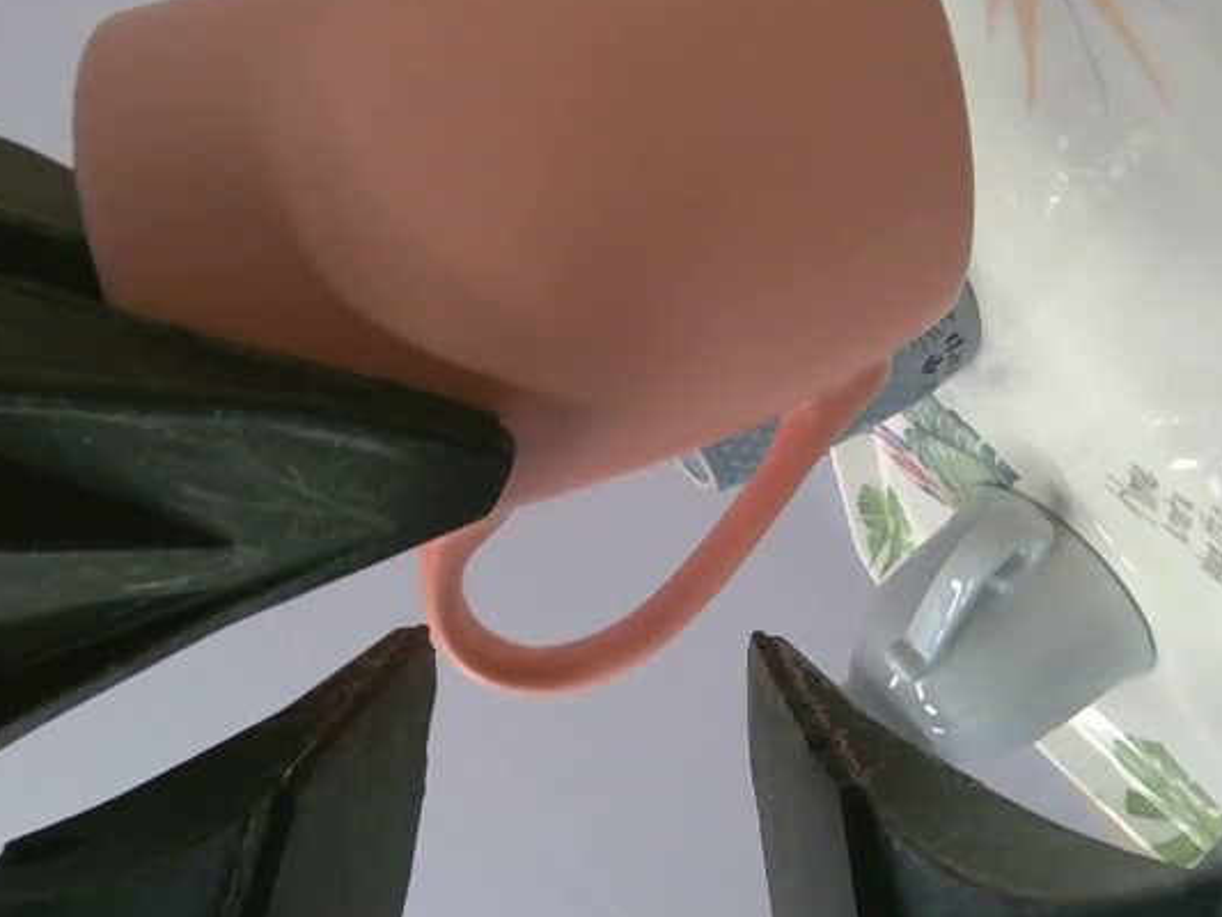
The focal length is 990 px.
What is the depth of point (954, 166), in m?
0.12
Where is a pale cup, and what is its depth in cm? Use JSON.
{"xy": [1012, 622], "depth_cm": 31.0}
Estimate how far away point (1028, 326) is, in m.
0.27
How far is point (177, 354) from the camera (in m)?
0.10
